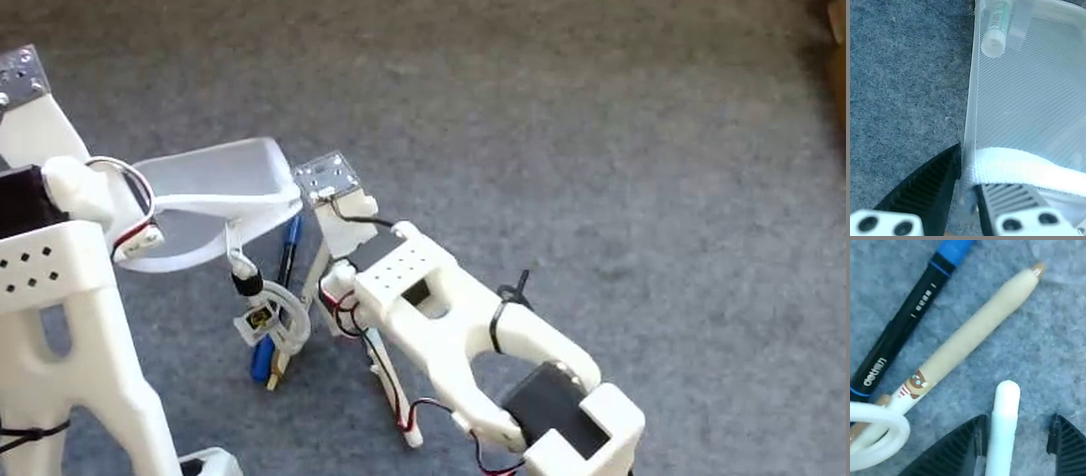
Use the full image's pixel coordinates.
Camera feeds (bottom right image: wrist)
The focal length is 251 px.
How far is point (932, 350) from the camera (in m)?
0.117
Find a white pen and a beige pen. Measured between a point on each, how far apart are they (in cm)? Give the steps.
White pen: pixel (1006, 407), depth ≈ 11.3 cm
Beige pen: pixel (864, 433), depth ≈ 11.8 cm
Offset in the image plane ≈ 6.8 cm
Depth offset = 11.8 − 11.3 = 0.5 cm
Total distance = √(offset in the image plane² + depth offset²) = √(6.8² + 0.5²) = 6.8 cm
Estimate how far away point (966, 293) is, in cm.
11.1
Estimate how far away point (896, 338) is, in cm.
10.9
